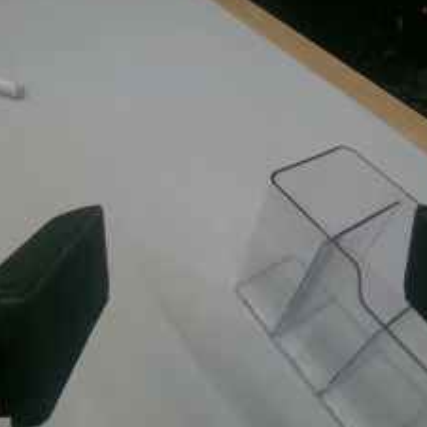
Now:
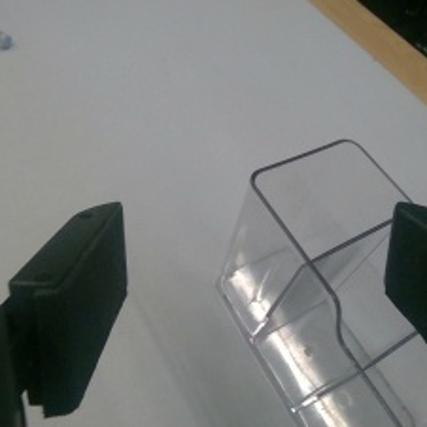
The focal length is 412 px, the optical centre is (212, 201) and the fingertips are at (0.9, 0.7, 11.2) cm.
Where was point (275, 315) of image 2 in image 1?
[294, 309]
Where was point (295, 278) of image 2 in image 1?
[315, 260]
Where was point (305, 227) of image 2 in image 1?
[322, 213]
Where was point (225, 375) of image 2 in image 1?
[254, 369]
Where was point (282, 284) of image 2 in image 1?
[297, 279]
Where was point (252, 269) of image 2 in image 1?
[267, 274]
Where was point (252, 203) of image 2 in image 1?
[273, 197]
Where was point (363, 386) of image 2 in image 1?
[389, 341]
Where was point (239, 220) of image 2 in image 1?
[259, 218]
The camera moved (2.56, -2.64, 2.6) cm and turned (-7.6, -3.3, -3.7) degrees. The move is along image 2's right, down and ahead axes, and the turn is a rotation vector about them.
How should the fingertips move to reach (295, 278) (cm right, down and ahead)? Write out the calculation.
Match in image 1: (315, 260)
Lens distortion: small
With the camera's turn undone = (315, 260) rotated by (7.6, 3.3, 3.7) degrees = (337, 213)
Shift in y = 213 - 278 = -65 px
Pixels from centre = 213 - 201 = 12 px
Depth = (focal length * move down - pixels from centre * move ahead) / shift = (412 * (-2.64) - 12 * 2.6) / (-65) = (-1087.68 - 31.2) / (-65) = -1118.88 / (-65) = 17.2 cm
Right of the camera = (x - centre x) * depth / focal length = (295 - 212) * 17.2 / 412 = 3.5 cm
Down from the camera = (y - centre y) * depth / focal length = (278 - 201) * 17.2 / 412 = 3.2 cm
Offset = (right, down, depth) - fingertips = (3.5, 3.2, 17.2) - (0.9, 0.7, 11.2) = (2.6, 2.5, 6.0) cm
Between the fingers? no
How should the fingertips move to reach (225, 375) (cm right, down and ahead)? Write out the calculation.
Match in image 1: (254, 369)
Lens distortion: small
With the camera's turn undone = (254, 369) rotated by (7.6, 3.3, 3.7) degrees = (267, 312)
Shift in y = 312 - 375 = -63 px
Pixels from centre = 312 - 201 = 111 px
Depth = (focal length * move down - pixels from centre * move ahead) / shift = (412 * (-2.64) - 111 * 2.6) / (-63) = (-1087.68 - 288.6) / (-63) = -1376.28 / (-63) = 21.8 cm
Right of the camera = (x - centre x) * depth / focal length = (225 - 212) * 21.8 / 412 = 0.7 cm
Down from the camera = (y - centre y) * depth / focal length = (375 - 201) * 21.8 / 412 = 9.2 cm
Offset = (right, down, depth) - fingertips = (0.7, 9.2, 21.8) - (0.9, 0.7, 11.2) = (-0.2, 8.5, 10.6) cm
Between the fingers? no
